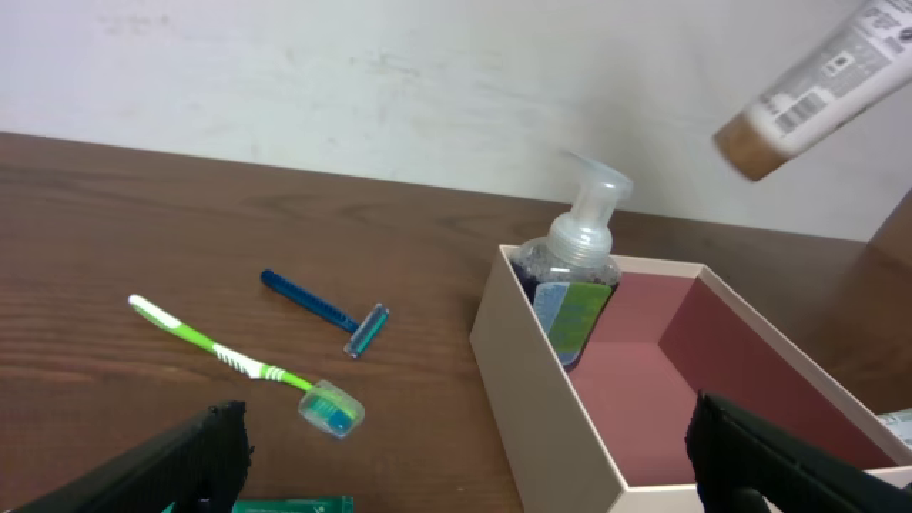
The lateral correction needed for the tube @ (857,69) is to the right.
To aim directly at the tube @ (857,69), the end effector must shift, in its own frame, up.
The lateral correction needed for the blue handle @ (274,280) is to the left.
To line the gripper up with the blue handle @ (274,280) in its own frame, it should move 15.3 centimeters to the left and 11.1 centimeters down.
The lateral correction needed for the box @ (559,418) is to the right.
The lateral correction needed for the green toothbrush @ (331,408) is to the left.
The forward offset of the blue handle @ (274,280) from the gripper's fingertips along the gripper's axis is 26.2 centimeters.
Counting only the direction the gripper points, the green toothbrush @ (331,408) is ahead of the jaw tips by 14.6 centimeters.
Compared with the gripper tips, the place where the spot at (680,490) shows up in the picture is lower.
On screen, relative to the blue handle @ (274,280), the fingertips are lower.
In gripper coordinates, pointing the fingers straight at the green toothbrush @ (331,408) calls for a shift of 8.0 centimeters to the left and 13.8 centimeters down.
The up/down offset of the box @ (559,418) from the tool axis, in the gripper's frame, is 11.5 centimeters down.
